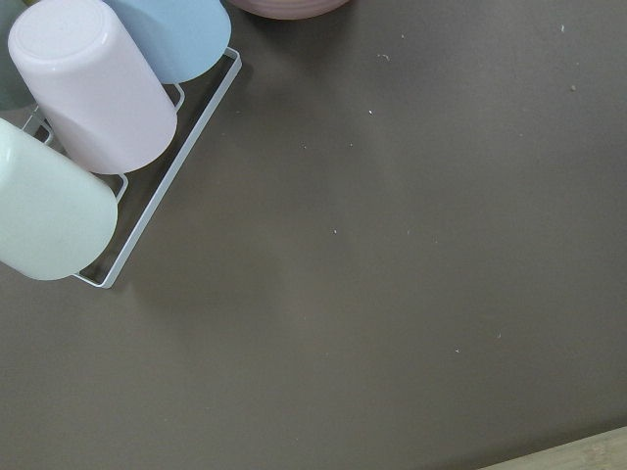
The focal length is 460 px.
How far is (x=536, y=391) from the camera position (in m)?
0.35

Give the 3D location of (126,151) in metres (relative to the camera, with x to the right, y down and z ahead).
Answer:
(-0.115, -0.053, 0.281)

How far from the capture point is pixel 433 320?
0.36 metres

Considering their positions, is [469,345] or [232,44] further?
[232,44]

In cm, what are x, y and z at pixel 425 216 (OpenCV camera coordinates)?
(9.3, -1.7, 37.9)

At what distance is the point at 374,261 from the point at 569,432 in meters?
0.20

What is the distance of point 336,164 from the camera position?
38.7cm

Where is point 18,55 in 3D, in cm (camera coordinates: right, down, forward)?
(-14.9, -9.2, 22.8)

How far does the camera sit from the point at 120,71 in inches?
9.72

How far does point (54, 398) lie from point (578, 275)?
0.42 m

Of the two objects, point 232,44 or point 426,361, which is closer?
point 426,361

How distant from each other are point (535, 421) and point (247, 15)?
1.375 feet

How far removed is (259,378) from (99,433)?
0.416ft

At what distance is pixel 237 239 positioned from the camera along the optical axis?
0.37 m

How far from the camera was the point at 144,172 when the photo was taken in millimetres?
382

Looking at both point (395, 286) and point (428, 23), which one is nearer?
point (395, 286)

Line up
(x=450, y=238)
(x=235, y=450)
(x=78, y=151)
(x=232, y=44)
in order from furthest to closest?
1. (x=232, y=44)
2. (x=450, y=238)
3. (x=235, y=450)
4. (x=78, y=151)

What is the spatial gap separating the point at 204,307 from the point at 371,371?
0.14 m

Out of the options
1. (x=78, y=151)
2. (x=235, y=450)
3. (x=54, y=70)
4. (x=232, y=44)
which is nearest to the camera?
(x=54, y=70)

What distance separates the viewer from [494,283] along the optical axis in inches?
14.49

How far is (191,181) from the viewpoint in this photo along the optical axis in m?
0.38

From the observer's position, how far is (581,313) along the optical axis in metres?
0.36

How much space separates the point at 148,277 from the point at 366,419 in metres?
0.20
